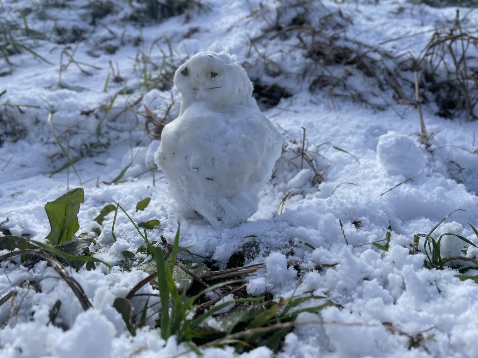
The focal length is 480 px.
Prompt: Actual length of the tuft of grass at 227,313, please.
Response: 16.2 cm

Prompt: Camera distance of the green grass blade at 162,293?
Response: 35.6 cm

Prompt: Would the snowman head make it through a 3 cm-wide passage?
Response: Nope

